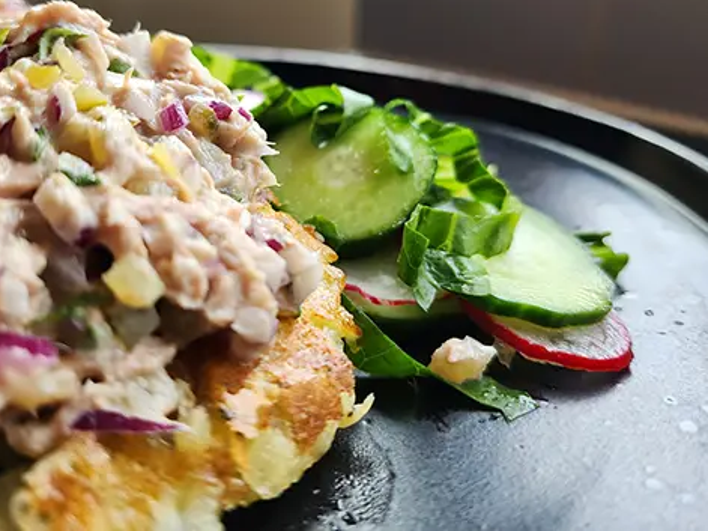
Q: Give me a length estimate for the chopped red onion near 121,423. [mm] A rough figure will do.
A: 19 mm end to end.
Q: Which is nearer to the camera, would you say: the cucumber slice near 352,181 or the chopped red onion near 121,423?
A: The chopped red onion is closest.
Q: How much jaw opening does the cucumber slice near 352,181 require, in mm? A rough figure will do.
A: Around 38 mm, I'd say.
